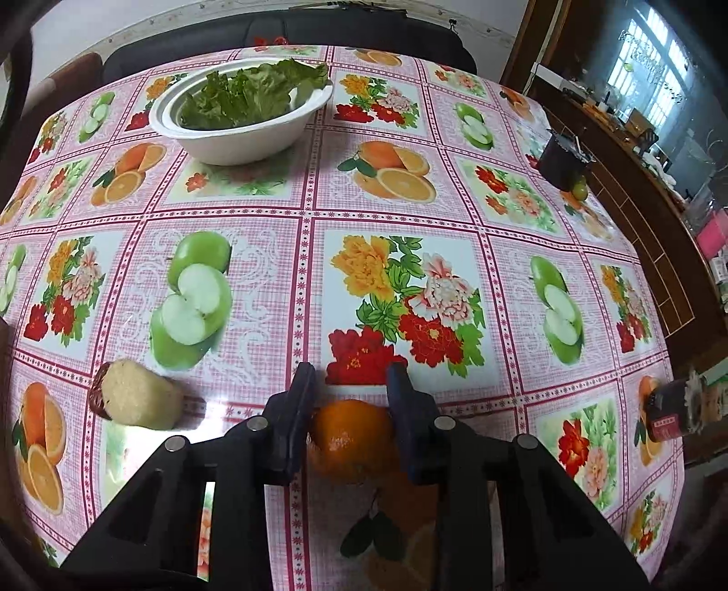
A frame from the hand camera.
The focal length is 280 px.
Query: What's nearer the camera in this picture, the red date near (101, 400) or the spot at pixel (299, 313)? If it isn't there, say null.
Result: null
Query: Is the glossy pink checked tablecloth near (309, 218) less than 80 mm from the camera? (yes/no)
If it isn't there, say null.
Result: no
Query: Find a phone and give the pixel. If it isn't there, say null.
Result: null
